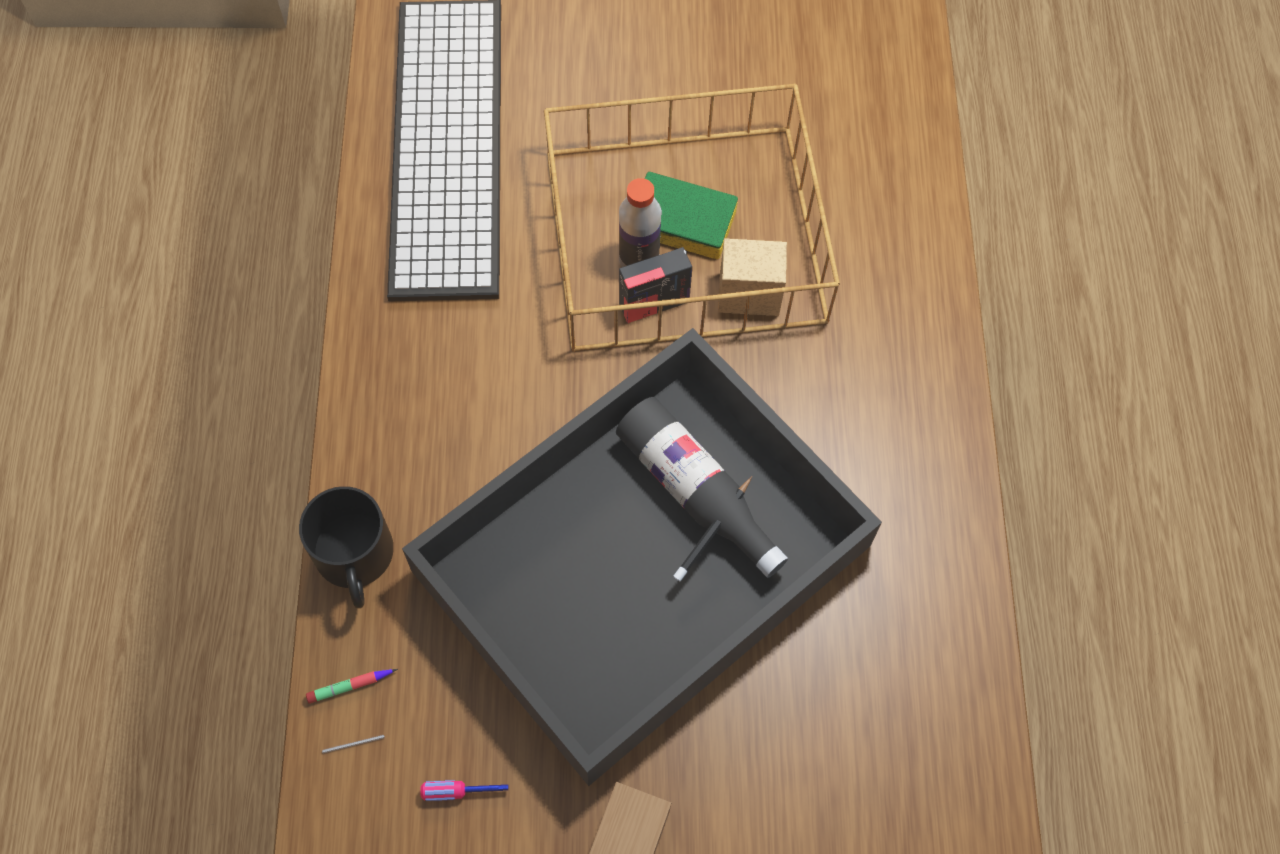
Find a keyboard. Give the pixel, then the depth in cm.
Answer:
[446,153], 176.7 cm

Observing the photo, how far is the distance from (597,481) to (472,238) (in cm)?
34.0

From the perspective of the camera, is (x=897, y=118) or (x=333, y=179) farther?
(x=333, y=179)

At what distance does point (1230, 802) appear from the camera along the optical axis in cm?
225.7

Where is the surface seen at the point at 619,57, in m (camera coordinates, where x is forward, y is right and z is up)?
(1.847, -0.026, 0.471)

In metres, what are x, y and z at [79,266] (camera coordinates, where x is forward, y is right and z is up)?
(2.623, -1.015, 0.291)

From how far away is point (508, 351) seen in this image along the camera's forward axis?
5.489 ft

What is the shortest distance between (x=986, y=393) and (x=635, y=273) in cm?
42.5

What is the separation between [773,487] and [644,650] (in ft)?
0.77

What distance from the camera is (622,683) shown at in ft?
4.96

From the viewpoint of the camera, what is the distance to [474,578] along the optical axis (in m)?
1.56

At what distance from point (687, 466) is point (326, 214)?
4.464 ft

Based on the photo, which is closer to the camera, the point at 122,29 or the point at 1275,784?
the point at 1275,784

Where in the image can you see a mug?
(346, 537)

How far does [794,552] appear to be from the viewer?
1.57m

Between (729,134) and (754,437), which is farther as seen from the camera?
(729,134)

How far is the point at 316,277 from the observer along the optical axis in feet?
8.59

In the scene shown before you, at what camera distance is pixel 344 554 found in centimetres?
156.6

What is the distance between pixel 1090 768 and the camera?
2.28 meters
